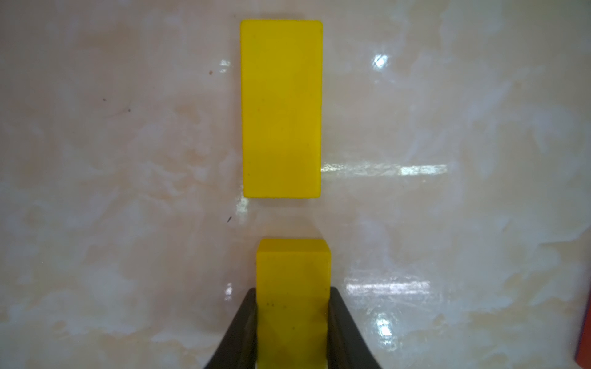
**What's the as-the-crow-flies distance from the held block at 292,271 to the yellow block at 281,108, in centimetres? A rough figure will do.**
About 6 cm.

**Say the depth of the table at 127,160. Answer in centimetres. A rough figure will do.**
About 9 cm.

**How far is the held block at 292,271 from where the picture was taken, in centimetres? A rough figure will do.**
About 8 cm.

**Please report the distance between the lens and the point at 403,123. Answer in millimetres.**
About 91 mm.

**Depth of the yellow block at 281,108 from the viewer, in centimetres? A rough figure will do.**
About 7 cm.

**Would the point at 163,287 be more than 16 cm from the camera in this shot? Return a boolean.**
False

